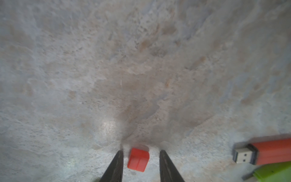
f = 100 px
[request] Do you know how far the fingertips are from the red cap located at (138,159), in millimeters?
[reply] 6 millimeters
